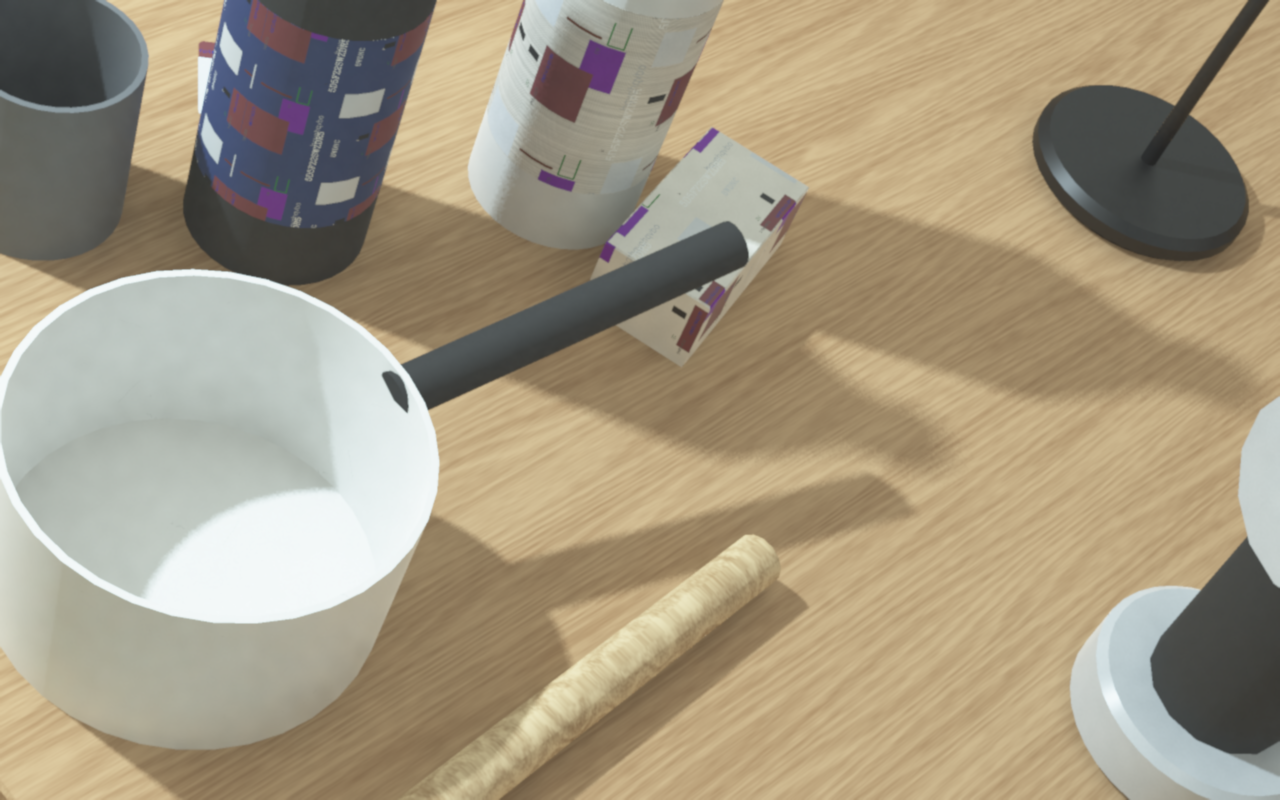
dist the point at x=192, y=513 to the box at pixel x=695, y=207 = 30.0 cm
lens-to-box at pixel x=695, y=207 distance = 107.2 cm
the pot at pixel x=240, y=487 z-depth = 93.5 cm
d(the pot at pixel x=240, y=487, the point at x=997, y=684) = 35.3 cm
